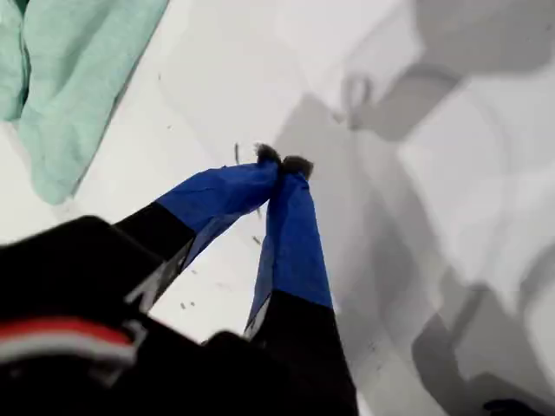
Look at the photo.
**Question:** Estimate the camera's range to the spot at pixel (526, 48).
A. 78 mm B. 117 mm C. 177 mm D. 266 mm
**Answer:** B. 117 mm

**Question:** Order the spot at pixel (429, 355) and the spot at pixel (140, 204) by distance to the camera: which is closest?
A. the spot at pixel (429, 355) B. the spot at pixel (140, 204)
**Answer:** A. the spot at pixel (429, 355)

**Question:** Compared with the spot at pixel (530, 61), is the spot at pixel (455, 358) farther from the camera?
A. No B. Yes
**Answer:** B. Yes

**Question:** In terms of depth, which comes first from the camera: the spot at pixel (129, 109) or the spot at pixel (315, 172)?
A. the spot at pixel (129, 109) B. the spot at pixel (315, 172)
**Answer:** B. the spot at pixel (315, 172)

**Question:** How far apart are the spot at pixel (129, 109) and the spot at pixel (530, 61) in real space, point to point?
A. 194 mm B. 134 mm C. 282 mm D. 92 mm
**Answer:** A. 194 mm

**Question:** Distance, the spot at pixel (429, 355) to the spot at pixel (526, 48)?
A. 121 mm B. 72 mm
**Answer:** A. 121 mm

